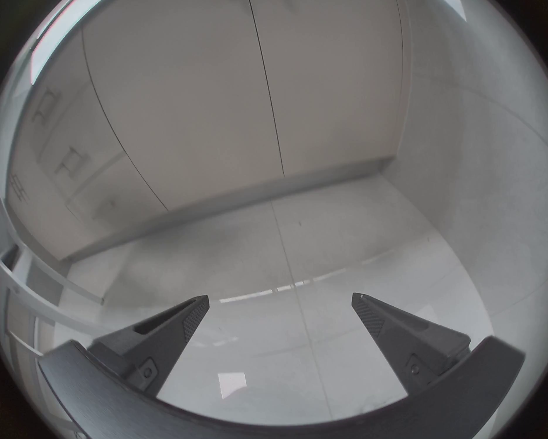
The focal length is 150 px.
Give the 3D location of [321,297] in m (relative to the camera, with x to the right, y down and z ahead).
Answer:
(0.105, 0.172, 0.301)

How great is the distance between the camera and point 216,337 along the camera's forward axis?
0.274m

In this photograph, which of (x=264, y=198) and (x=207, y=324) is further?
(x=264, y=198)

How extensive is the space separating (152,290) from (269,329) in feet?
1.265

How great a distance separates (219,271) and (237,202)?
10.06 inches

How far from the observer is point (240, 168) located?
391mm

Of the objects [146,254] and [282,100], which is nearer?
[282,100]

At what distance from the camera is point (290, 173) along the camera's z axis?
43.1 cm

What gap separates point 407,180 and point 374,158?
0.144 m

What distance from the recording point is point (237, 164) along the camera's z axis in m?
0.380

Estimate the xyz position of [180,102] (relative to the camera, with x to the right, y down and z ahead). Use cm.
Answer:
(-20.0, -24.8, 24.2)

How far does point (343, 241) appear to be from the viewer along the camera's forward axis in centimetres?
38.4

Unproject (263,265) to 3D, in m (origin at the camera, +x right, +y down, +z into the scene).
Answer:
(-0.027, 0.119, 0.381)

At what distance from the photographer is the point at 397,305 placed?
0.253 metres

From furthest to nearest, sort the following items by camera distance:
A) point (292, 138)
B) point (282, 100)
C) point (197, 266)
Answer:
point (197, 266) > point (292, 138) > point (282, 100)

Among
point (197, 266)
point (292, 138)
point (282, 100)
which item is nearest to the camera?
point (282, 100)

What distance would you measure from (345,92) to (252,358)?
0.624m

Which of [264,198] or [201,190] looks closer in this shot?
[201,190]

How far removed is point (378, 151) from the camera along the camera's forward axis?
41.1cm

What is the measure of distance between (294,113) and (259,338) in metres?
0.500

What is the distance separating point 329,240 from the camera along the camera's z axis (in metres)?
0.397

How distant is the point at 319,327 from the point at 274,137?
43.7 centimetres

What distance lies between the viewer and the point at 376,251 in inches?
13.62
